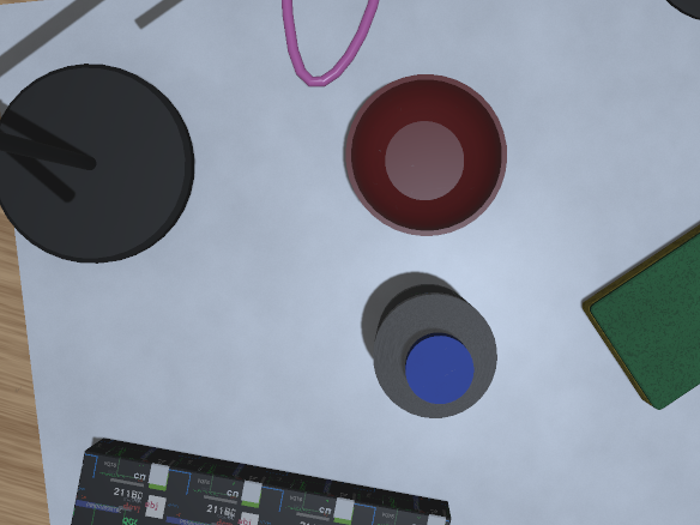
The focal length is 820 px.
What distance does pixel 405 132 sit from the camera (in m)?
0.486

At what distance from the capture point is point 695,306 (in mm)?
456

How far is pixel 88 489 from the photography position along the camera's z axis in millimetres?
474

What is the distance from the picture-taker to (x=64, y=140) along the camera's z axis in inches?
19.19

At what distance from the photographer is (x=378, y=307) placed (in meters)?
0.494

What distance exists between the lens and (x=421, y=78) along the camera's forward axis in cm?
45.3

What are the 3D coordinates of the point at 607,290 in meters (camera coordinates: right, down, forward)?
(0.151, 0.017, 0.472)

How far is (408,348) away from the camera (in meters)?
0.375

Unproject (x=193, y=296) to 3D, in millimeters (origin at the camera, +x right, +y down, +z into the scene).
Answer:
(-93, 20, 500)

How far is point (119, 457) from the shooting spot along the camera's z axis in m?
0.473

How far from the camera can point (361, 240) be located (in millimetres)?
493

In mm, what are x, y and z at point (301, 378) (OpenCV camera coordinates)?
(-29, 70, 498)
